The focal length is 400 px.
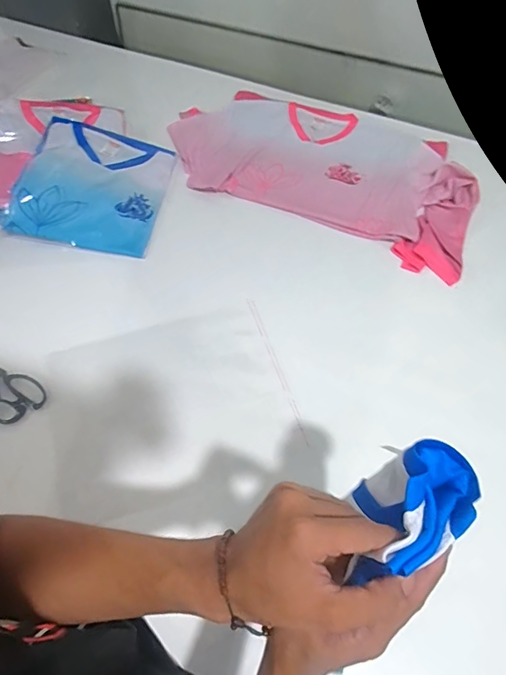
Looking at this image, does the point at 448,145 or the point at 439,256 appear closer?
the point at 439,256

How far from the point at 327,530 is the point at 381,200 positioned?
77.7 cm

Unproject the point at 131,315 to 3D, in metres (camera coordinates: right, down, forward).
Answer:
(-0.239, -0.043, 0.787)

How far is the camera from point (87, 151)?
855 mm

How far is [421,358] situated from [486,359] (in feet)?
0.355

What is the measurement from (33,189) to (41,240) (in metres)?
0.100

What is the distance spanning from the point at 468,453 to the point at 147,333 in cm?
58.5

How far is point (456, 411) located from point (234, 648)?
505mm

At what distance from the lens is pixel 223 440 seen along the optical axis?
61.6cm

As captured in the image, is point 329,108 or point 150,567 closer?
point 150,567

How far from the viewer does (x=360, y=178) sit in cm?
90.7

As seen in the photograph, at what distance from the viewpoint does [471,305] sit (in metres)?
0.759

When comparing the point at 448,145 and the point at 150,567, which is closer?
the point at 150,567

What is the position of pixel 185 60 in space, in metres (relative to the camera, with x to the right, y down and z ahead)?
(-0.221, -0.905, 1.305)

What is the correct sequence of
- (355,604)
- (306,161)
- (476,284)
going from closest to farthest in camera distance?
(355,604) < (476,284) < (306,161)

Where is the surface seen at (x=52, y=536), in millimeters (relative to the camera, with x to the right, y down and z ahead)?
(-172, 171, 343)

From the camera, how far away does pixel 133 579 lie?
301mm

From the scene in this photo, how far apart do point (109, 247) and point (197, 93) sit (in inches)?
29.99

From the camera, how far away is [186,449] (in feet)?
1.997

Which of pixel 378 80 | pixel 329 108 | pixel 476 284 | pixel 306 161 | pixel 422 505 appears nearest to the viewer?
pixel 422 505

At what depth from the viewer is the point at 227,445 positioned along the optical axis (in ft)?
2.015

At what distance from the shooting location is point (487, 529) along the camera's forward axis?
602 mm

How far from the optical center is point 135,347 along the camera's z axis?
2.238 ft
